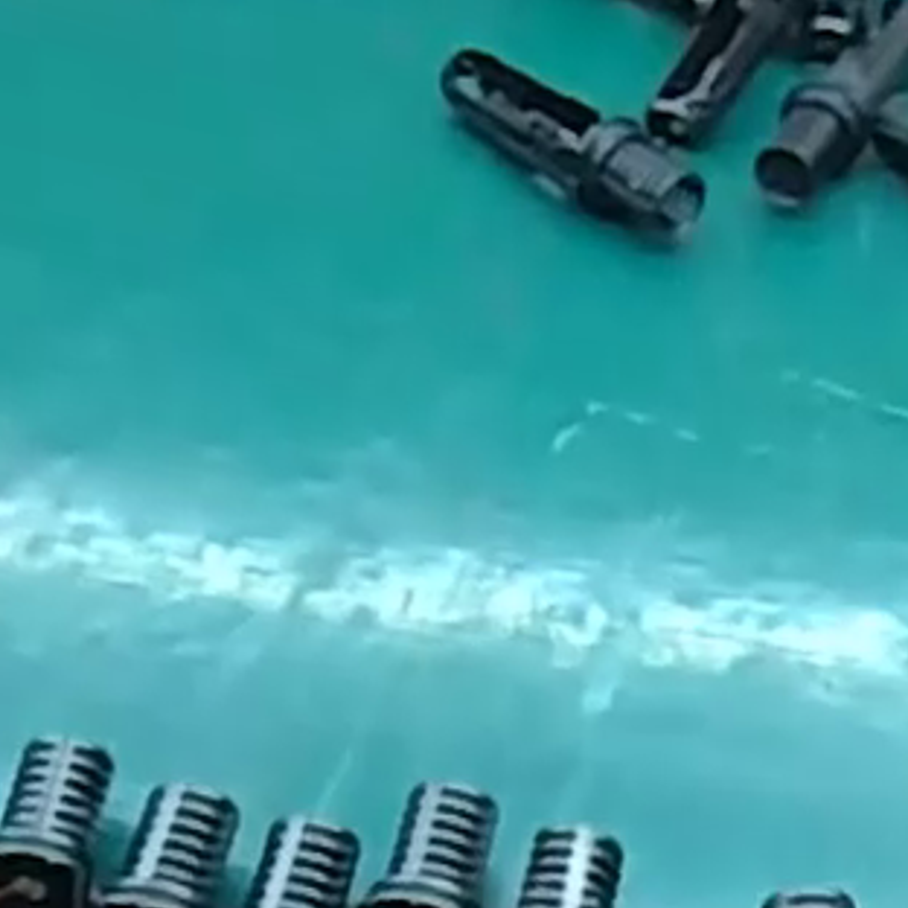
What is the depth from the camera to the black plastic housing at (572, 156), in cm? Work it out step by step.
Edges: (439, 82), (699, 213)
True size parallel to the image plane ≈ 10.4 cm
Size in the image = √((699 - 439)² + (213 - 82)²) = 291 px
Focal length ≈ 1890 px
Distance from the camera = focal length × true size / size in the image = 1890 × 10.4 / 291 = 67.5 cm
